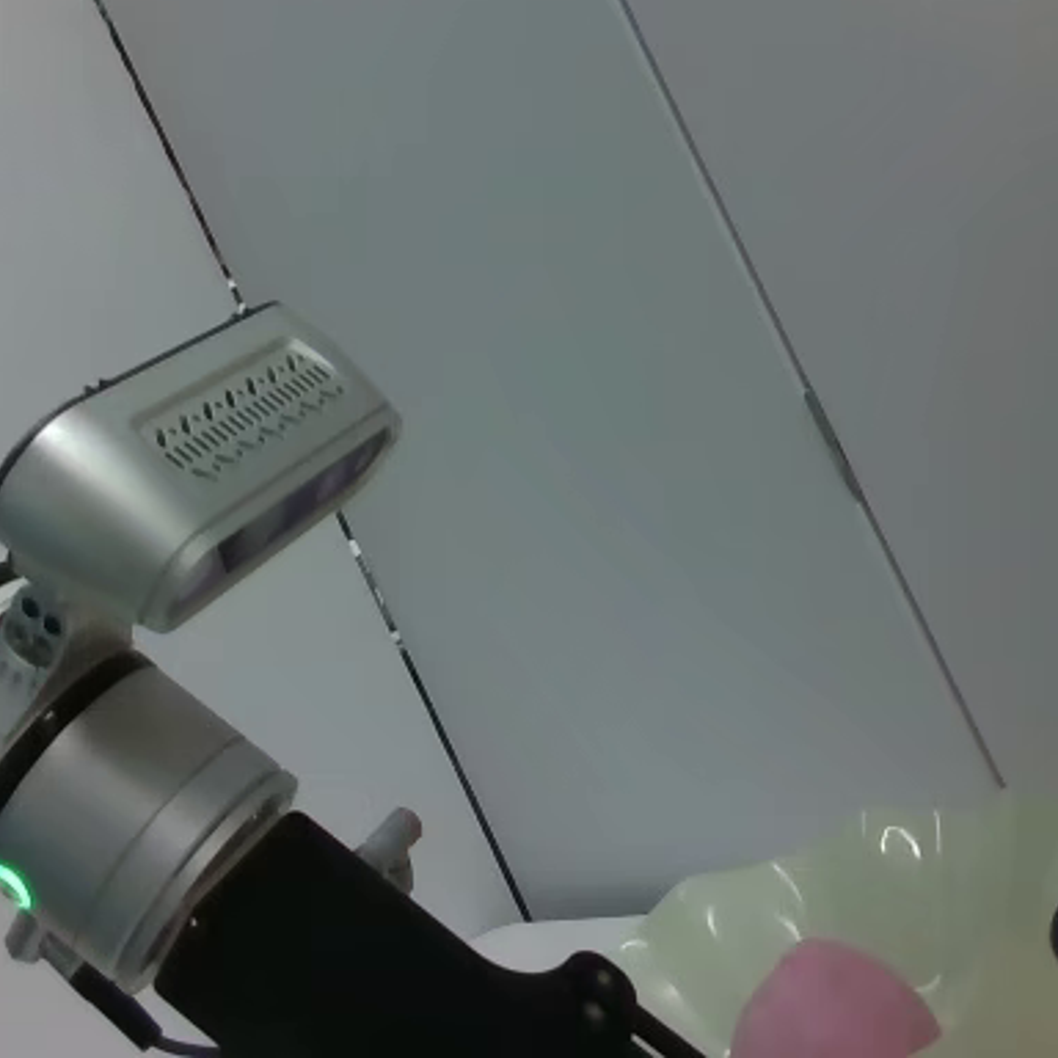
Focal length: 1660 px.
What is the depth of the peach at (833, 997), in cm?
50.5
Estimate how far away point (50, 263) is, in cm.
93.3
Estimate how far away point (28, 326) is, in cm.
91.8
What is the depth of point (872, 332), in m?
0.61
